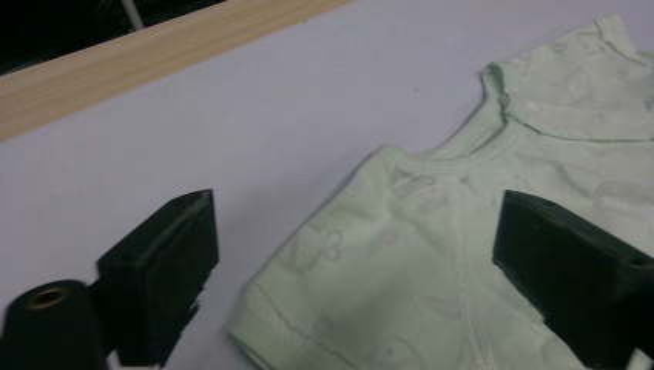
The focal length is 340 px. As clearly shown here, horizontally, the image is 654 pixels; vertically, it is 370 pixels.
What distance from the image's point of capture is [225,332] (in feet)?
0.41

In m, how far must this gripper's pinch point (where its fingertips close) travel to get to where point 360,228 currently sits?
0.04

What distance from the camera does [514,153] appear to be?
0.557ft

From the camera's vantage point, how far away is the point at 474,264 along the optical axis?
0.14m

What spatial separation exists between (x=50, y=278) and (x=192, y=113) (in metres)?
0.10

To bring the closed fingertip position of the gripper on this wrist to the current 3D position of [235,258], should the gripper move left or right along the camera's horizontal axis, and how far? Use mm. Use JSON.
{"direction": "left", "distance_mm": 48}

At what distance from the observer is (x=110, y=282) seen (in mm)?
63

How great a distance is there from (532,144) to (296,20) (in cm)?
18.6

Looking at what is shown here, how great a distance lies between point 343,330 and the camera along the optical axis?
0.415ft

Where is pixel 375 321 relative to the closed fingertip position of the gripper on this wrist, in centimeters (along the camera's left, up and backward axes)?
(-0.9, -4.5, -1.5)

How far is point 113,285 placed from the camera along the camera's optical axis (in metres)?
0.06

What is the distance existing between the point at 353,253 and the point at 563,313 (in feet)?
0.27

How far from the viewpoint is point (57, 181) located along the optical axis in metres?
0.16

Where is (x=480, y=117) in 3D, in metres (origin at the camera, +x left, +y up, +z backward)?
(-0.085, 0.038, -0.186)

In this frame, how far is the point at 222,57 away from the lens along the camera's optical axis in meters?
0.22

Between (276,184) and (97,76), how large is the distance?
14.4cm

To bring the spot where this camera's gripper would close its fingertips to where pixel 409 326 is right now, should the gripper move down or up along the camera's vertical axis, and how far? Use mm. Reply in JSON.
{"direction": "down", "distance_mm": 47}

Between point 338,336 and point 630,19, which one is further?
point 630,19

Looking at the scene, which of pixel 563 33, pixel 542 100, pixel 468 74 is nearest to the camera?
pixel 542 100

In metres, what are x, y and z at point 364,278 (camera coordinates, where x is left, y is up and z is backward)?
(-0.015, -0.038, -0.138)

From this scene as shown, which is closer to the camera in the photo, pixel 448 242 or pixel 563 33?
pixel 448 242

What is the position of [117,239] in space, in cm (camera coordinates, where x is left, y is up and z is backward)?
(9.1, -2.4, -14.5)

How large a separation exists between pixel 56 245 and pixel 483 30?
29.5cm

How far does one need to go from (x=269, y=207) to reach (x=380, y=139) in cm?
7.2

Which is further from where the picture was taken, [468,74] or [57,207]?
[468,74]

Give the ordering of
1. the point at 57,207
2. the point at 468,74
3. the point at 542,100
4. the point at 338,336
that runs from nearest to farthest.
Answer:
the point at 338,336 < the point at 57,207 < the point at 542,100 < the point at 468,74

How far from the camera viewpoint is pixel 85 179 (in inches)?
6.36
